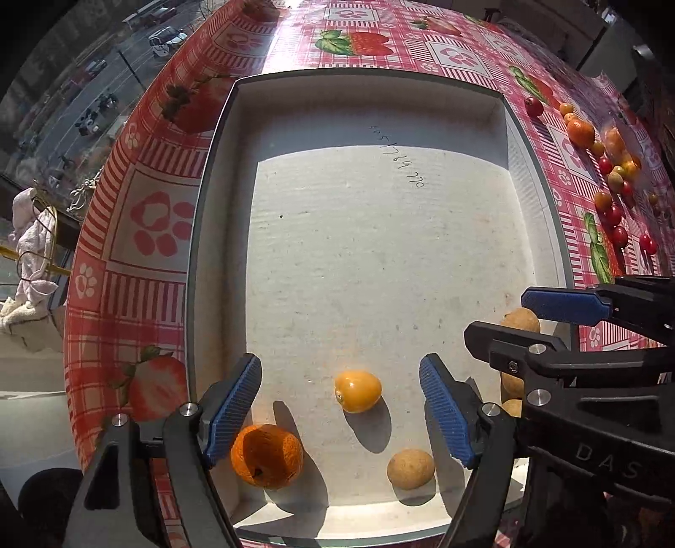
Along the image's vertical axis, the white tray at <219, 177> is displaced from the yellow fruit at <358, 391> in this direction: up.
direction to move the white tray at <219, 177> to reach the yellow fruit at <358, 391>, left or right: right
